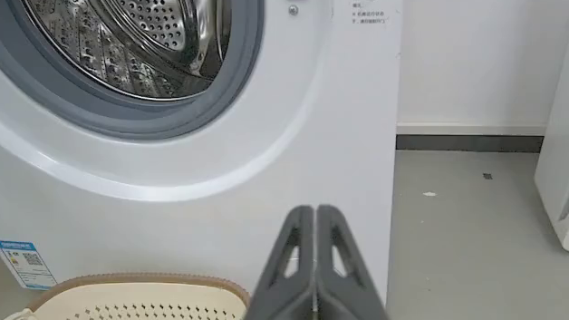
Quick one: how much further out is pixel column 442, row 319 than pixel column 302, row 34?
Answer: 20.3 centimeters
If you stretched a string from pixel column 166, row 262 straight to pixel column 516, row 131, how long would it be?
Answer: 77.6 centimeters
For this image, determine the depth of pixel column 549, row 108.
Answer: 91.3 centimeters
Where along the depth axis is pixel column 516, row 131, counting from the camera?
Answer: 95.3 centimeters
How much is the distance from pixel column 158, row 35 to pixel column 549, row 108?
Answer: 80.0 centimeters
How far off is pixel column 143, row 169 from pixel column 302, row 34?
Answer: 26.8 centimeters
Where along the depth axis is pixel column 166, row 262, counting from the camera?
Answer: 63.4 centimeters
I want to know how far pixel column 143, row 169 is from the camera.
Answer: 56.8 centimeters
